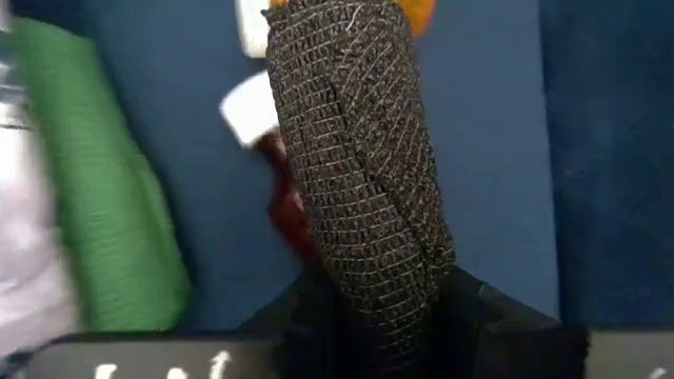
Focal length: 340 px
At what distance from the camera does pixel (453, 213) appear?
16 cm.
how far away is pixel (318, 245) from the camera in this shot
8 cm.
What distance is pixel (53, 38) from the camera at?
11 cm.
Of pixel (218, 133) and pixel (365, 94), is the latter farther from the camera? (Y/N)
N.
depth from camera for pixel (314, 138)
7 cm.
